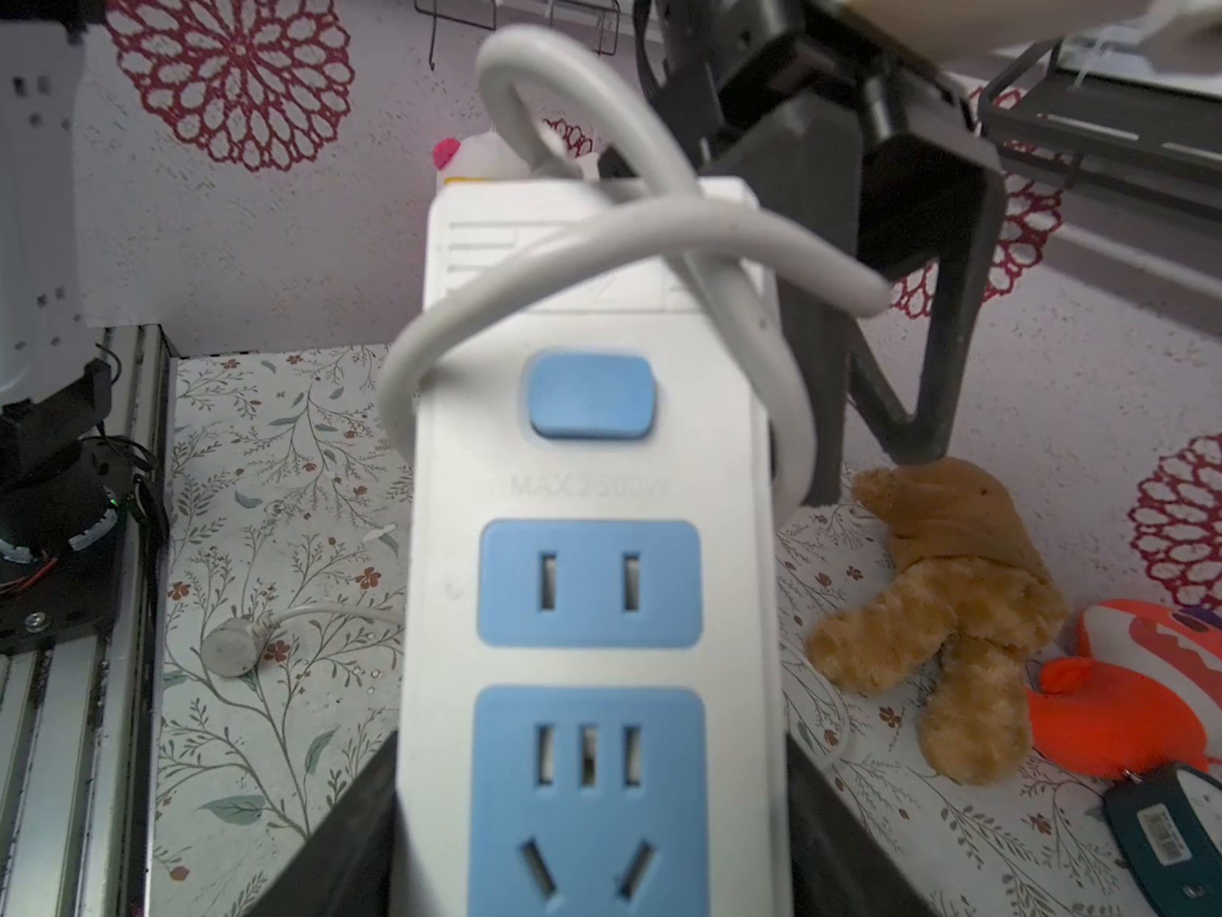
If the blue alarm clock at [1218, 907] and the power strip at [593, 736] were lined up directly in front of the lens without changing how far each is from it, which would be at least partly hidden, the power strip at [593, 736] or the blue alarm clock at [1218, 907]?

the blue alarm clock

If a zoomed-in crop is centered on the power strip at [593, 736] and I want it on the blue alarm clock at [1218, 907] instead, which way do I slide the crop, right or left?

right

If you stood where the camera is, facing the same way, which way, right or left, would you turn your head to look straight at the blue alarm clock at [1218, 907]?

right

